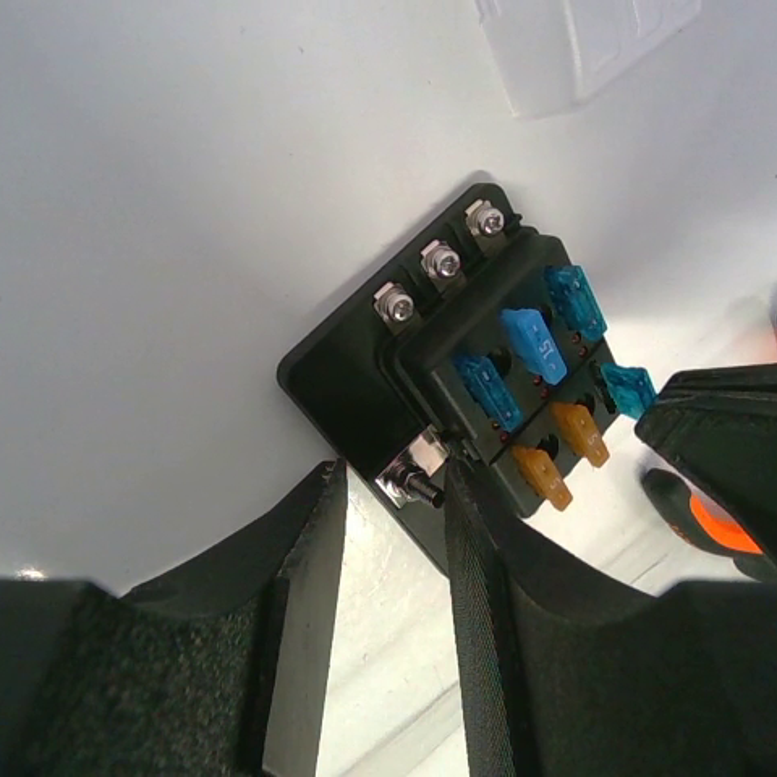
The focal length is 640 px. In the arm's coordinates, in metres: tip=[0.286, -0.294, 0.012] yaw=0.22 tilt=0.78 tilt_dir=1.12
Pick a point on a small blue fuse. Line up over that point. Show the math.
Small blue fuse: pixel (478, 373)
Where the gripper would land: (361, 463)
Error right in the picture ≈ 0.019 m
Error up in the picture ≈ 0.024 m
Picture right, in the arm's axes = (cos(yaw), sin(yaw)) = (cos(0.22), sin(0.22)) = (0.976, 0.218)
Picture up, in the arm's axes = (-sin(yaw), cos(yaw)) = (-0.218, 0.976)
Move = error right * picture right + error up * picture up = 0.019 * (0.976, 0.218) + 0.024 * (-0.218, 0.976) = (0.013, 0.028) m
Goal = tip + move = (0.286, -0.294) + (0.013, 0.028) = (0.299, -0.266) m
Distance to move = sqrt(0.013^2 + 0.028^2) = 0.031 m
Lined up already (within 0.02 m)? 0.031 >= 0.02, so no
